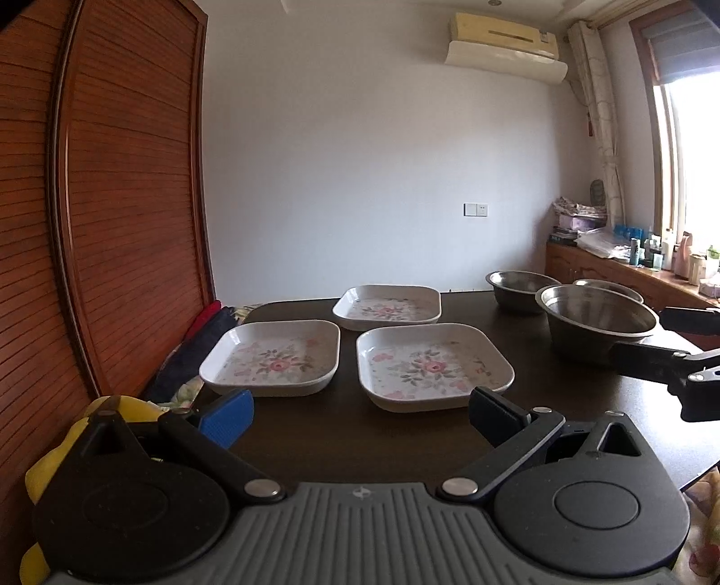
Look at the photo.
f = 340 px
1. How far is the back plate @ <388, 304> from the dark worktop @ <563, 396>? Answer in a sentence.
The distance is about 11.7 inches.
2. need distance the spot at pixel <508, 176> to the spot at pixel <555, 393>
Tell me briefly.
Somewhere around 82.6 inches.
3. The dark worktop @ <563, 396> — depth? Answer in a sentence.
I'd say 10.6 inches.
